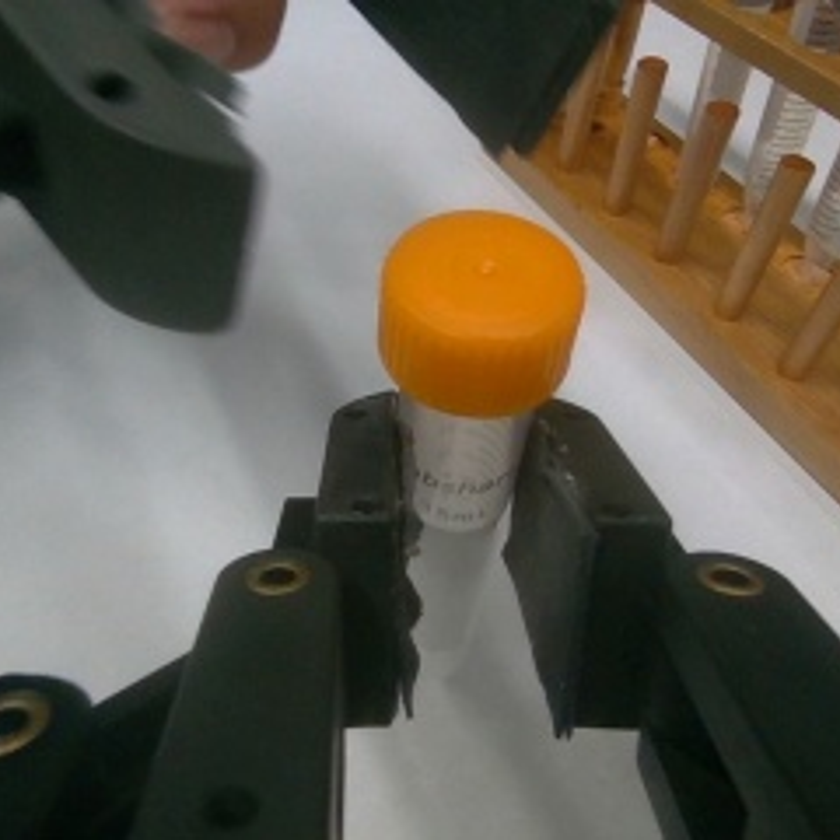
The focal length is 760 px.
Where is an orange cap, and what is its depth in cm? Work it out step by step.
Location: (481, 285)
Opposite edges: (481, 211), (481, 414)
Size in the image = 414 - 211 = 203 px
Real size: about 1.8 cm
Depth = focal length * real size / size in the image = 760 * 1.8 / 203 = 6.7 cm
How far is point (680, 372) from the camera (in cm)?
26.0
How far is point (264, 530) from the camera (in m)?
0.222
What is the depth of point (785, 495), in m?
0.231
